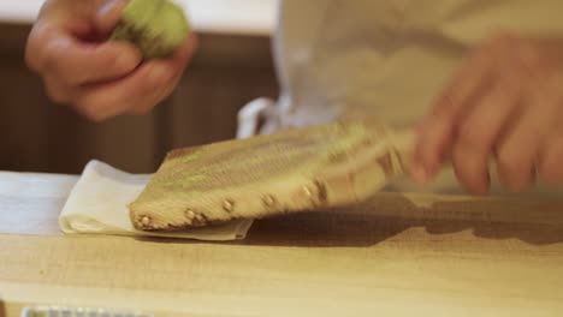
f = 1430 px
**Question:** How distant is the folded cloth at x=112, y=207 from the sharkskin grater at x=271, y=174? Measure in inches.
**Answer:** 3.9 inches

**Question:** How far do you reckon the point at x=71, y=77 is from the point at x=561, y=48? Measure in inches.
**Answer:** 10.9 inches

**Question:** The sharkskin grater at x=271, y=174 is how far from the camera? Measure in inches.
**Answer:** 30.0 inches

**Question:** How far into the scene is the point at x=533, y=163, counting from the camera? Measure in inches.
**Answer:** 29.4 inches

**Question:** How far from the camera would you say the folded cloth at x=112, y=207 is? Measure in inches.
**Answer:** 31.6 inches

